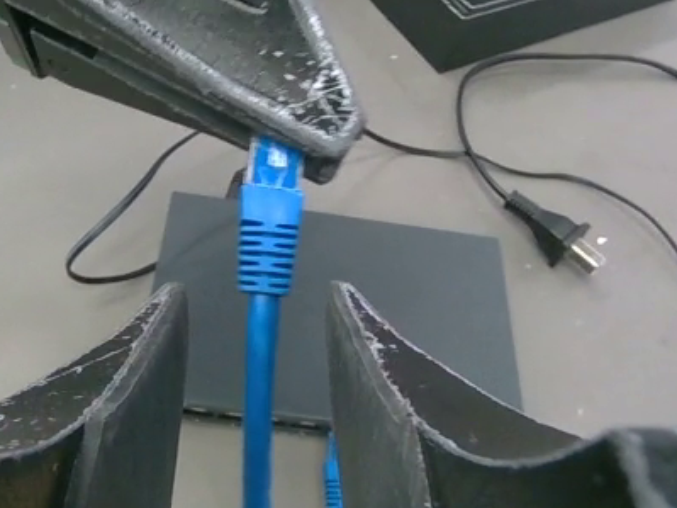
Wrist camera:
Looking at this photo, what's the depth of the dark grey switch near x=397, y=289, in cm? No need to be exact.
Approx. 30 cm.
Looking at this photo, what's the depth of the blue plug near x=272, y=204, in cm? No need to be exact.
Approx. 14 cm.
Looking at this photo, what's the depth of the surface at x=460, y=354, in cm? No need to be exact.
Approx. 29 cm.
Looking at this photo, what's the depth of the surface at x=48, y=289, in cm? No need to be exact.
Approx. 29 cm.
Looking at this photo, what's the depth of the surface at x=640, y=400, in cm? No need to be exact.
Approx. 33 cm.
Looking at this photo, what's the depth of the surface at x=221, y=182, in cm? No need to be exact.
Approx. 34 cm.
